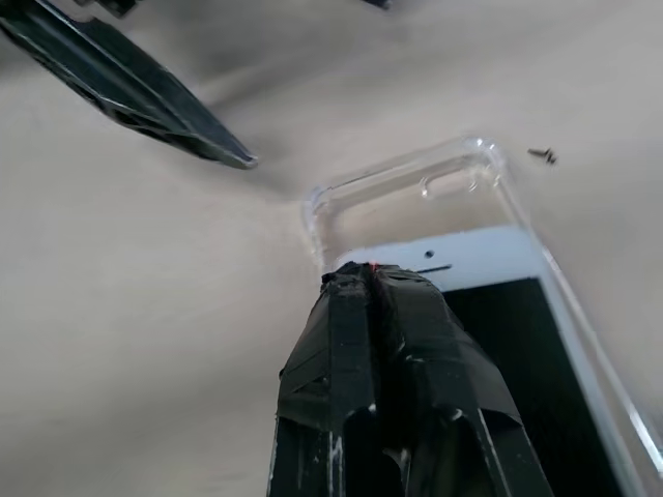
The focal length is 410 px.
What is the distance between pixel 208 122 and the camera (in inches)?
4.04

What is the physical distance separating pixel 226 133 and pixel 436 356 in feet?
0.251

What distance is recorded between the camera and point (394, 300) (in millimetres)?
71

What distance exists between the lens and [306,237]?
4.32 inches

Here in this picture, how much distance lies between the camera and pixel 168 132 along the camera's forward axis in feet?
0.330

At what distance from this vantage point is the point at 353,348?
0.203 feet

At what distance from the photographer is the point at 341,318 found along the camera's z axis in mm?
68

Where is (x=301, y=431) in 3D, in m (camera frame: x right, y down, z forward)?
(-0.003, 0.025, 0.056)

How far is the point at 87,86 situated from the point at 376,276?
0.262 ft

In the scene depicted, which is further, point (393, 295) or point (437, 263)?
point (437, 263)

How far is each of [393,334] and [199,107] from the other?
7.5cm

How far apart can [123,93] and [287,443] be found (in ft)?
0.282

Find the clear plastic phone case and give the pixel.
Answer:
(409, 202)

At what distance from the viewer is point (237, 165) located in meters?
0.107

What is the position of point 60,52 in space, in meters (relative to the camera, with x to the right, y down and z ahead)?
(-0.060, -0.044, 0.091)

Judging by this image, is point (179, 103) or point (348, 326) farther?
point (179, 103)

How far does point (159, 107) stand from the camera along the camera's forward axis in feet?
0.320

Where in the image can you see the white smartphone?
(505, 271)
